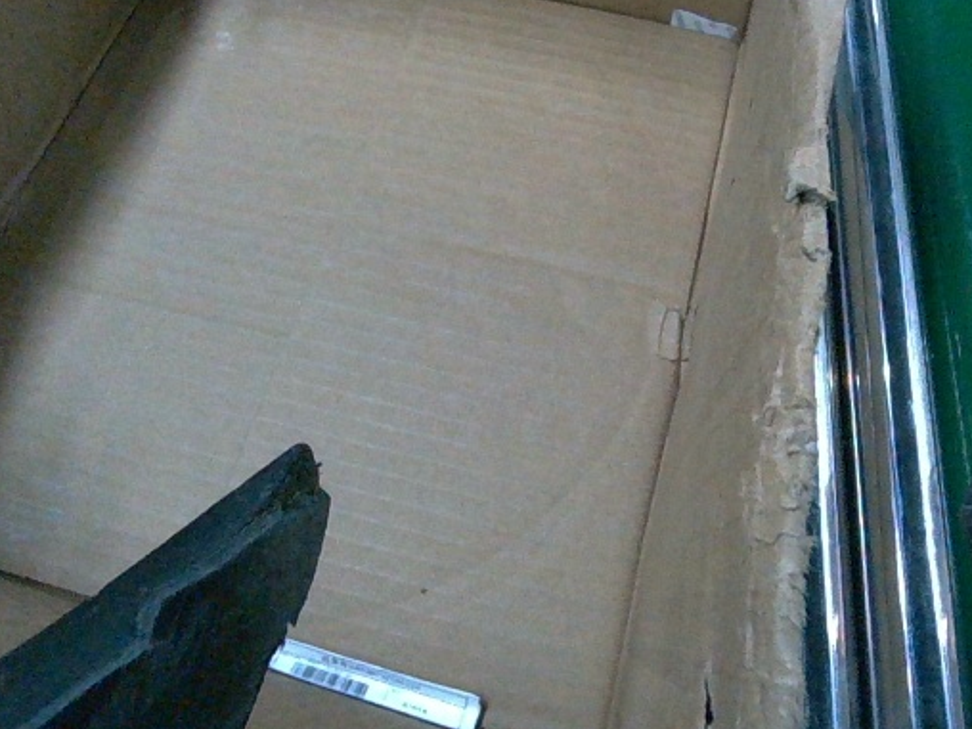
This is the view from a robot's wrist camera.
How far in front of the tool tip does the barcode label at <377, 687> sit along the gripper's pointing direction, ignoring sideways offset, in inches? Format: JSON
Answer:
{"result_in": 3.0}
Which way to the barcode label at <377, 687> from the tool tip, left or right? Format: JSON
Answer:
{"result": "left"}
